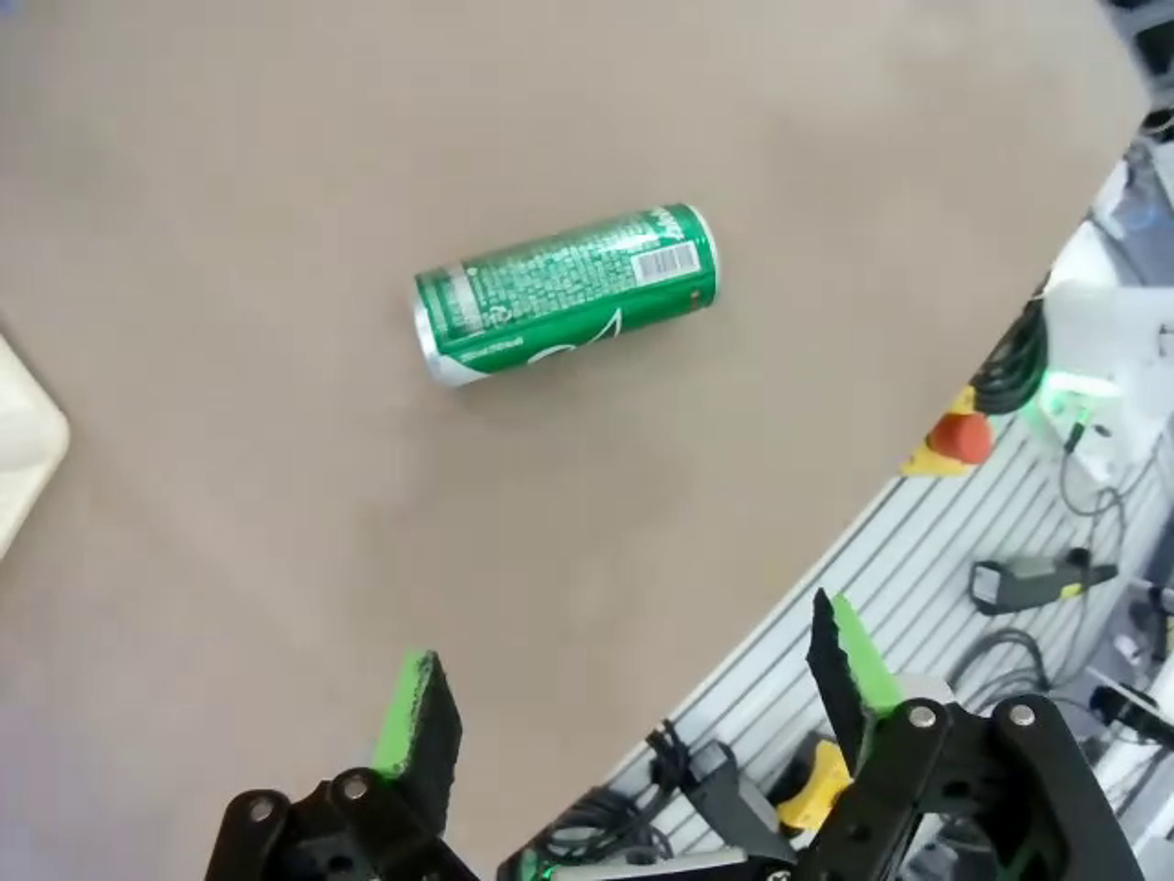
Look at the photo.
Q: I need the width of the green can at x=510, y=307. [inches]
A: Roughly 1.9 inches.
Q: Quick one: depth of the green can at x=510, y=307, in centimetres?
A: Roughly 26.6 centimetres.
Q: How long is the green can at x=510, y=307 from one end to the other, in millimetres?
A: Roughly 133 millimetres.
